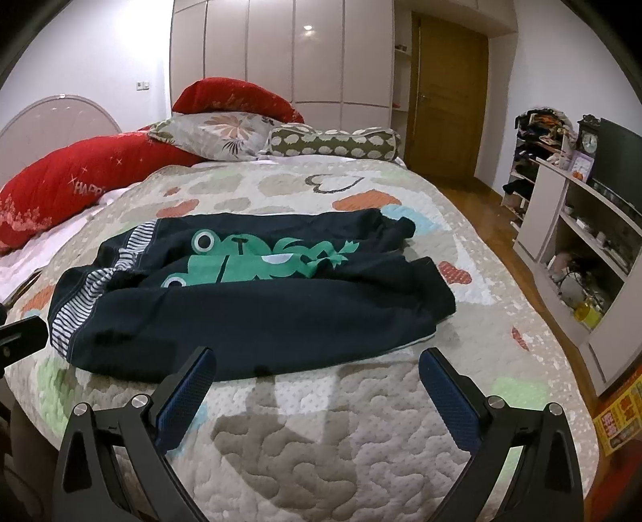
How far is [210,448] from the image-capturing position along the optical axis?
0.117 meters

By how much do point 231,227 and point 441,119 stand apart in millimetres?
2830

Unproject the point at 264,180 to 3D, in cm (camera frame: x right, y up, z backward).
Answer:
(-11.5, 21.0, -50.2)

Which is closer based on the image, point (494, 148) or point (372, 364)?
point (372, 364)

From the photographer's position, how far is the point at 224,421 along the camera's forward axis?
0.431 ft

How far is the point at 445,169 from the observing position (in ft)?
7.931

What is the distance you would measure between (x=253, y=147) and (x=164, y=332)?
2.383ft

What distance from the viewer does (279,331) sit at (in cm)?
17.7

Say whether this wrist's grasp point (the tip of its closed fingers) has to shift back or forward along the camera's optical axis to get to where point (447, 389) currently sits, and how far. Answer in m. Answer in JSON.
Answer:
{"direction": "back", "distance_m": 0.052}

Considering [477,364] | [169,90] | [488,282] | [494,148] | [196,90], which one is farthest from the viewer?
[494,148]

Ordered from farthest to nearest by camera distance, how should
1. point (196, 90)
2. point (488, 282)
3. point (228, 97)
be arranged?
point (228, 97)
point (196, 90)
point (488, 282)

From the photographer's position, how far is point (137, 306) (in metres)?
0.185

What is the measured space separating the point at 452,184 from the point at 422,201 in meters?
2.534

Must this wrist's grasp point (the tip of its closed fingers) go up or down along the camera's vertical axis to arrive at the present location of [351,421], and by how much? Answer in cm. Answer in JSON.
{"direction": "down", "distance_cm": 5.4}

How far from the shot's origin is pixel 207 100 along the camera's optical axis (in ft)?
2.145

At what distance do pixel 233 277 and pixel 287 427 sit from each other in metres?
0.154

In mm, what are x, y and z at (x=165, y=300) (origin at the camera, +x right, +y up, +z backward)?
(-134, -21, -188)

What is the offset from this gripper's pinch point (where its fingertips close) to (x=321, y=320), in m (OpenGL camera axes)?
(0.002, 0.004, -0.054)

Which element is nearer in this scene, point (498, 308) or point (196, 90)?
point (498, 308)

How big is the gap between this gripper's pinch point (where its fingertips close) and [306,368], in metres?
0.044

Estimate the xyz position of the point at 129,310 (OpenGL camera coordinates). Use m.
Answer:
(-0.177, -0.032, -0.182)

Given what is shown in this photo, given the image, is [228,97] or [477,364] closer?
[477,364]

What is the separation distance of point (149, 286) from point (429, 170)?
2.949 metres

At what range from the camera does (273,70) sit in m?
1.548

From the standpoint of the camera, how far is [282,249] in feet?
0.832

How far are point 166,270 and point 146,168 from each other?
652mm

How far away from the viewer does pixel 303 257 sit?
239 millimetres
